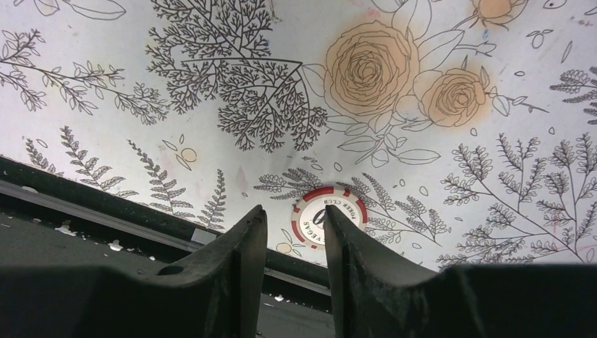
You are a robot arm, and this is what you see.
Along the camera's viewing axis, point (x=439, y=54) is 5.2 inches out.
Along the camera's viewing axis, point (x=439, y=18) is 5.0 inches out.
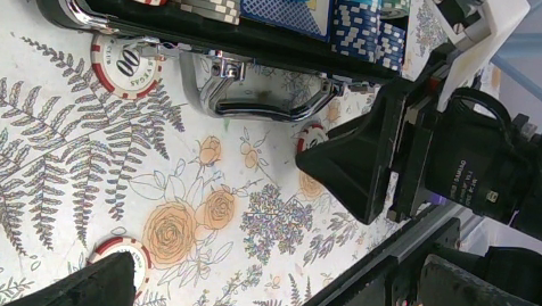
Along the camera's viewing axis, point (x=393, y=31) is 15.1 inches out.
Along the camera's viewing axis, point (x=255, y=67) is 13.2 inches out.
